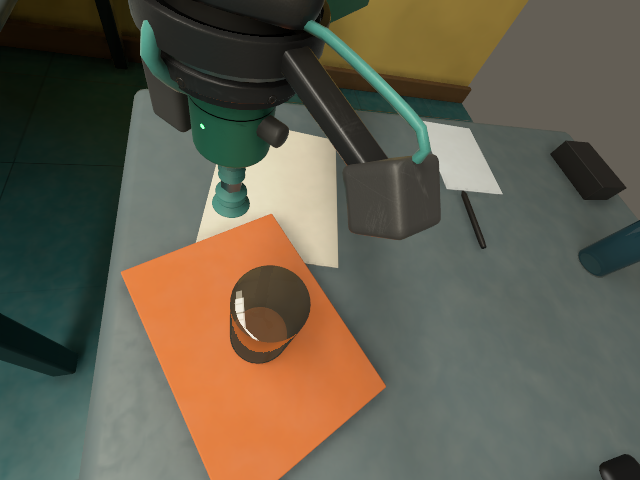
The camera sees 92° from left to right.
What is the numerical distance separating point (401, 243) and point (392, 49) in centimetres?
185.9

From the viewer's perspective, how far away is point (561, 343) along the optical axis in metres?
0.535

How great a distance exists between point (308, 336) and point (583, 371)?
0.476m

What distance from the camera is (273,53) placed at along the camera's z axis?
0.098 metres

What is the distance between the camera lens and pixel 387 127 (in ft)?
2.389

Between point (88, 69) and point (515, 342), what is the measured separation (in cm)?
209.4

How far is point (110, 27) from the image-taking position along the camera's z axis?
145.2cm

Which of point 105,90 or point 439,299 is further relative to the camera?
point 105,90

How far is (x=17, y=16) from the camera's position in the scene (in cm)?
145.4

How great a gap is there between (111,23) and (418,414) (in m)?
1.949

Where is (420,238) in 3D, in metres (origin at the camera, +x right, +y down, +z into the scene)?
(0.187, -0.003, 0.576)

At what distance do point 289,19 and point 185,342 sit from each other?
0.368 metres

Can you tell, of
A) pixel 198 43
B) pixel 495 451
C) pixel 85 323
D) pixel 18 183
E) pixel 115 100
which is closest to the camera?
pixel 198 43

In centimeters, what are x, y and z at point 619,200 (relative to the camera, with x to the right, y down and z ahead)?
(79.9, -10.5, 82.6)

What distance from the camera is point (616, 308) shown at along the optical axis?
613mm

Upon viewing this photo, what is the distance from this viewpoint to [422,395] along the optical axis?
1.404 ft

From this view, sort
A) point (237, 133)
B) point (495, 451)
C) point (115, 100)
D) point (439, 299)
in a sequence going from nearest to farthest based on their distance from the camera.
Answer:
point (237, 133)
point (495, 451)
point (439, 299)
point (115, 100)

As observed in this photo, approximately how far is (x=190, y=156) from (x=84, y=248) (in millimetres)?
865

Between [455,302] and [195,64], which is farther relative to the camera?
[455,302]

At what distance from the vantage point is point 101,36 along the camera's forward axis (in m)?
1.539

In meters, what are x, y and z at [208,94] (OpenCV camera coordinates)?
(-0.040, -0.052, 0.110)

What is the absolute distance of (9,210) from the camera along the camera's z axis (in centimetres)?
111.4

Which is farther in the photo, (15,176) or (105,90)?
(105,90)
